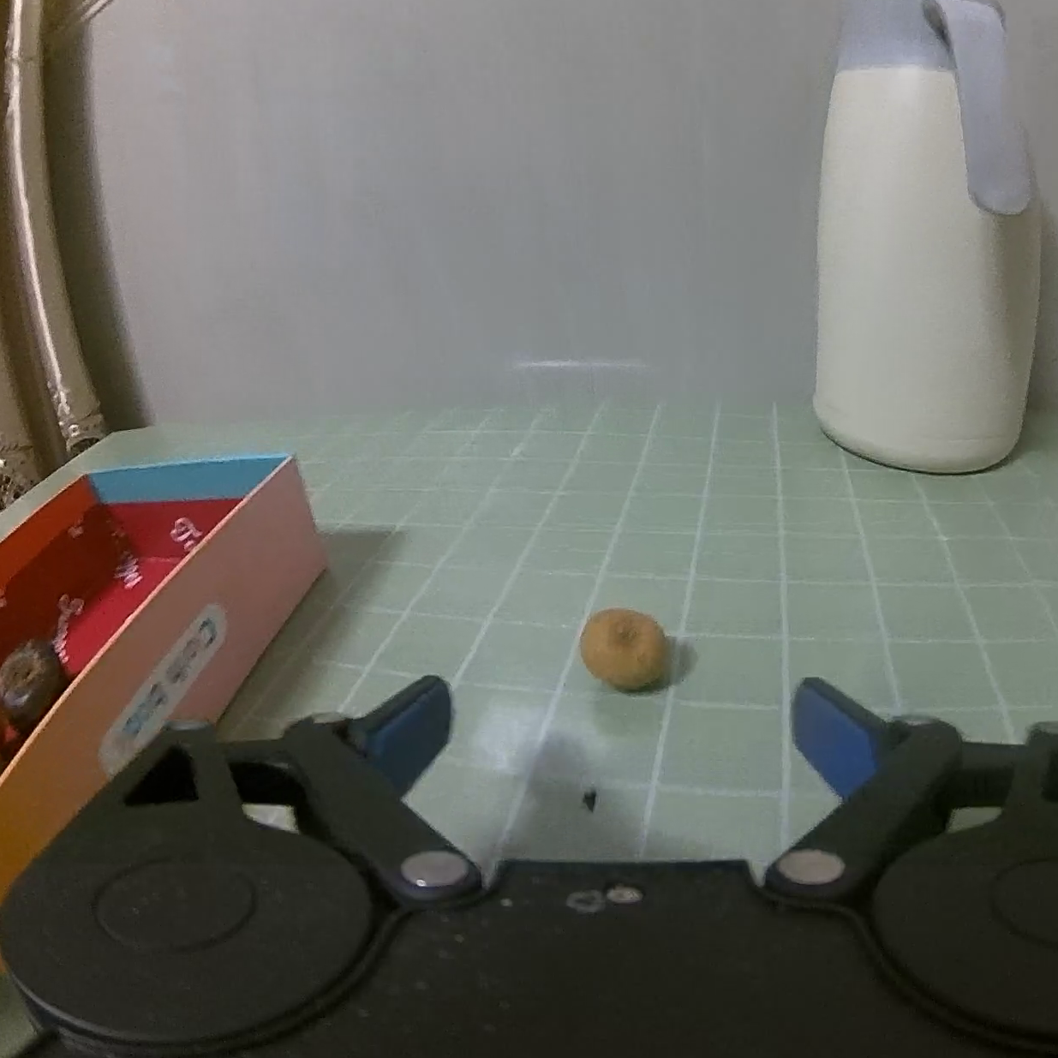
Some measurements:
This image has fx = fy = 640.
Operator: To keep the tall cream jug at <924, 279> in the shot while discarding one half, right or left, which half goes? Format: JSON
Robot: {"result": "left"}
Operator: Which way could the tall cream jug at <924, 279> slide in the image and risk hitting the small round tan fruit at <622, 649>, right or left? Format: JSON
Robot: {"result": "left"}
